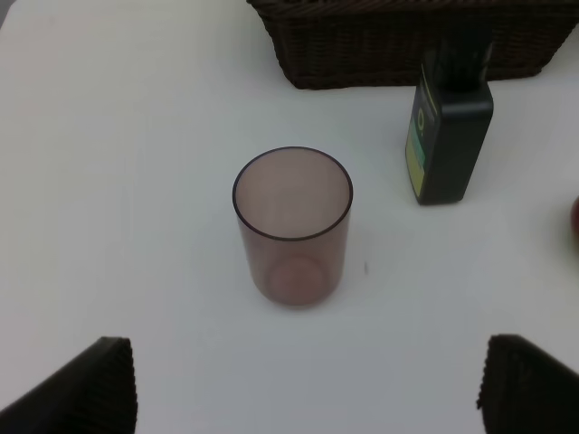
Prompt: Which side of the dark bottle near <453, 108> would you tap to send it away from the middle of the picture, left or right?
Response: left

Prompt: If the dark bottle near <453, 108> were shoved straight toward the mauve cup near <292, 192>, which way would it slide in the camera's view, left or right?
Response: left

